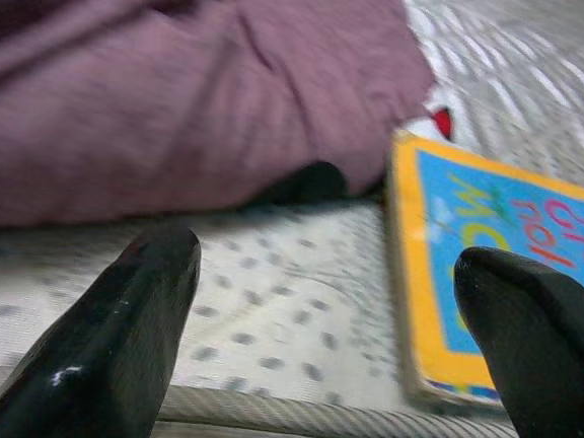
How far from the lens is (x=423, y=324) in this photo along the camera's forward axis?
0.179 metres

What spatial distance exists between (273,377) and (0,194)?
4.63 inches

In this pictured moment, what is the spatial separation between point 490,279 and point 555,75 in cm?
55.0

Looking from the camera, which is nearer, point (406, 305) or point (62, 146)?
point (62, 146)

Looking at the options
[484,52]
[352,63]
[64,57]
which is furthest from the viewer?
[484,52]

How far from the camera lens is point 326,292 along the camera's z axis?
0.645 feet

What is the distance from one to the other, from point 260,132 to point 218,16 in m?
0.056

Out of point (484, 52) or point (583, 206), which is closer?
point (583, 206)

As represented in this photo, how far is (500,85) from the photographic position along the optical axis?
441mm

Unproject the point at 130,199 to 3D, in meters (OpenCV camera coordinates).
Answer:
(-0.065, -0.008, 0.168)

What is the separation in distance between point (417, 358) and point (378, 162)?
0.371 ft

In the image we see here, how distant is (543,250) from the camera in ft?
0.767

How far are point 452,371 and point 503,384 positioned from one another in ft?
0.307

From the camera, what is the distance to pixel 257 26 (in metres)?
0.234

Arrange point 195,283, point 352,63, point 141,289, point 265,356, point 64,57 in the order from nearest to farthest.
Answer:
point 141,289 → point 195,283 → point 64,57 → point 265,356 → point 352,63

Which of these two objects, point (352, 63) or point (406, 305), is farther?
point (352, 63)

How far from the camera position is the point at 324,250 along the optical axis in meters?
0.216

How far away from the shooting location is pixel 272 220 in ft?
0.733

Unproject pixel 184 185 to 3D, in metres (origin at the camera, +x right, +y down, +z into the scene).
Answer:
(-0.046, -0.014, 0.176)

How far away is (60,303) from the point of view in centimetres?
16.5

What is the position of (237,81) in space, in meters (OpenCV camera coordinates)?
(-0.024, -0.062, 0.187)

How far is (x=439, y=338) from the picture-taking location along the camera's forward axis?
0.176 metres

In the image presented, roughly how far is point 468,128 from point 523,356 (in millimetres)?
318
